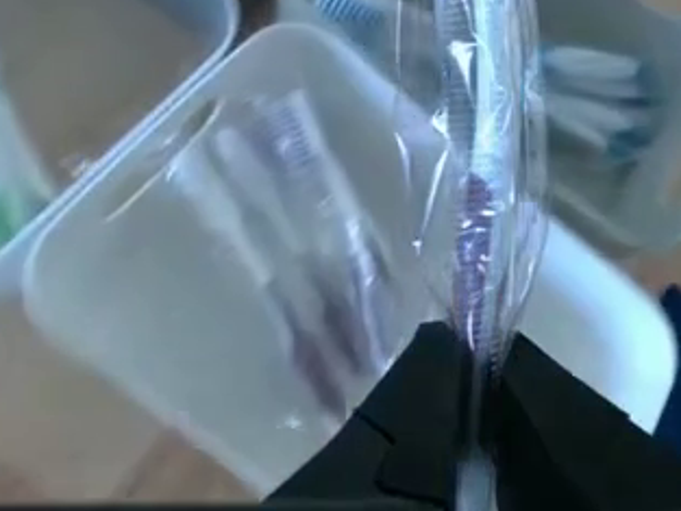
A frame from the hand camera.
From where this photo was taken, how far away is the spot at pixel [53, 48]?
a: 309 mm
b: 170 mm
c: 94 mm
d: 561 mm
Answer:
a
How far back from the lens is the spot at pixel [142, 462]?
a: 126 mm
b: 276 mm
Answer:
b
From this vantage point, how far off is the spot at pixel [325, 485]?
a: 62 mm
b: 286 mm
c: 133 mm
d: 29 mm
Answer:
a
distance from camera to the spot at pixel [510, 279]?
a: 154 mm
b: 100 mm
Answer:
b
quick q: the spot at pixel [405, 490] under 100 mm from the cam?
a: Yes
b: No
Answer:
a
